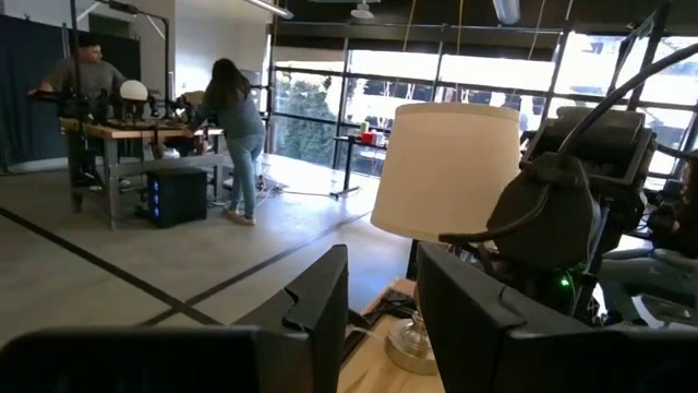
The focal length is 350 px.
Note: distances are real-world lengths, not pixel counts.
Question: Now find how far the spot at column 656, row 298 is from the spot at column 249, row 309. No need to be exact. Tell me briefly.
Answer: 2.4 meters

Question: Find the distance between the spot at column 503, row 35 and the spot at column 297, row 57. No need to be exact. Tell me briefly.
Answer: About 2.8 meters apart.

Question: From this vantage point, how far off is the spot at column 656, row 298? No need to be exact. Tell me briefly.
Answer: I'd say 2.0 meters.

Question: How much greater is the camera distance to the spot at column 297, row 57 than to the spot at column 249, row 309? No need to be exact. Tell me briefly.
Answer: Depth difference is 2.9 meters.

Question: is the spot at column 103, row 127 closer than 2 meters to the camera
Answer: nope

